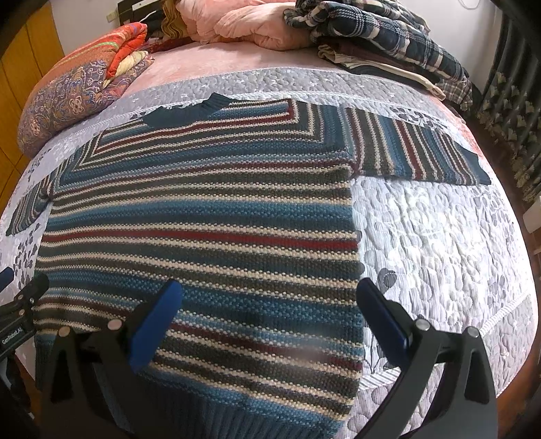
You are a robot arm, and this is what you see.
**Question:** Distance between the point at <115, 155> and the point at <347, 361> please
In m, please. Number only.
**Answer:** 0.458

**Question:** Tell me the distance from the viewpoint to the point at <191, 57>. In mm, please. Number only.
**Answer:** 604

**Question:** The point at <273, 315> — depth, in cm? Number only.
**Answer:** 17.8

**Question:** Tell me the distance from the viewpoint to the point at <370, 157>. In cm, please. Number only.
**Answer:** 25.7

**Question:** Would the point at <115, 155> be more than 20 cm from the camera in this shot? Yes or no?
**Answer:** Yes

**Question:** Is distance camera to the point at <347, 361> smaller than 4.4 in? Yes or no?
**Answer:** No

